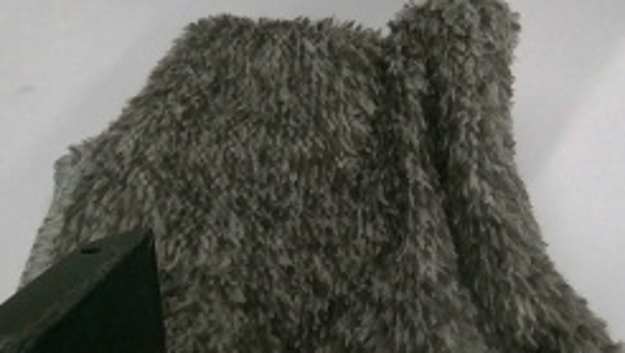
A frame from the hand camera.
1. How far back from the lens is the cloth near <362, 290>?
That's 12 centimetres.
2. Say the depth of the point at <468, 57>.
Estimated at 13 centimetres.
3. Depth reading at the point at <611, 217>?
Estimated at 16 centimetres.
